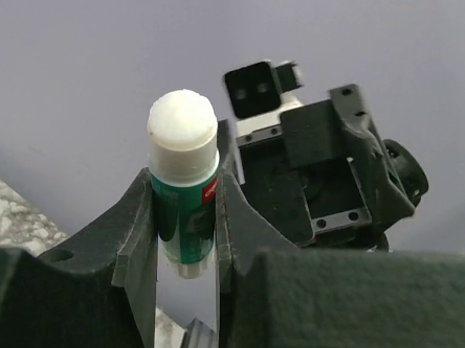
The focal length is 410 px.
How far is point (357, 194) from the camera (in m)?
0.268
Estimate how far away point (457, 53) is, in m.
0.694
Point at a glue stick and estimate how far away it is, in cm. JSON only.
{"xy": [184, 157], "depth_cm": 10.3}
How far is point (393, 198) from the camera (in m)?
0.215
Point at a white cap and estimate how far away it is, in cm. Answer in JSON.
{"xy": [181, 123], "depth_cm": 10.2}
